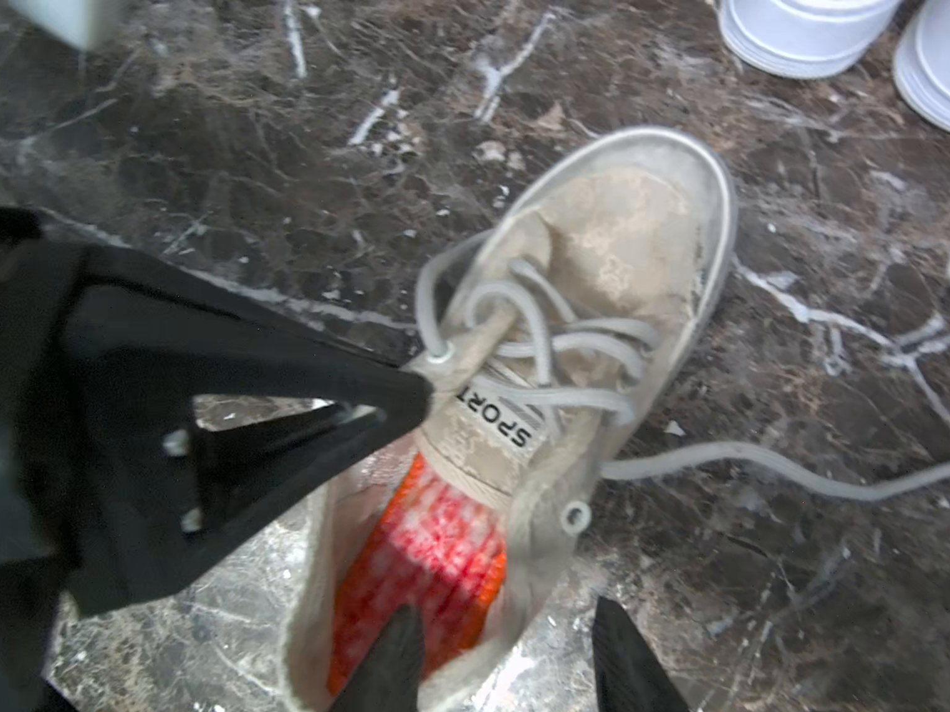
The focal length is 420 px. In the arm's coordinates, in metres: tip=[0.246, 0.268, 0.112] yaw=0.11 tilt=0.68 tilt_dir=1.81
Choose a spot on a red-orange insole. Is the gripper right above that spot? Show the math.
Red-orange insole: at (429, 562)
Where the gripper would land: (511, 597)
Gap right in the picture ≈ -0.033 m
Gap up in the picture ≈ 0.003 m
Picture right, in the arm's axes = (cos(yaw), sin(yaw)) = (cos(0.11), sin(0.11)) = (0.994, 0.110)
Picture up, in the arm's axes = (-sin(yaw), cos(yaw)) = (-0.110, 0.994)
Move = gap right × picture right + gap up × picture up = -0.033 × (0.994, 0.110) + 0.003 × (-0.110, 0.994) = (-0.033, -0.001) m
New position = tip + move = (0.246, 0.268) + (-0.033, -0.001) = (0.213, 0.267) m
Distance to move = √((-0.033)² + (-0.001)²) = 0.033 m
Lined up (within 0.02 m)? 0.033 ≥ 0.02, so no
